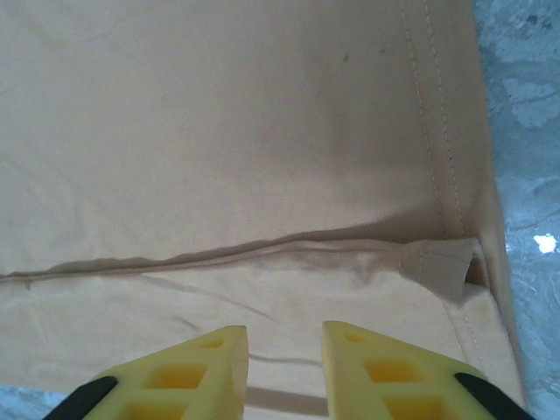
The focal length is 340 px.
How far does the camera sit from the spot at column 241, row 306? 0.169 m
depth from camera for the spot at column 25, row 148 0.177 m
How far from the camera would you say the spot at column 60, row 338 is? 0.243 m
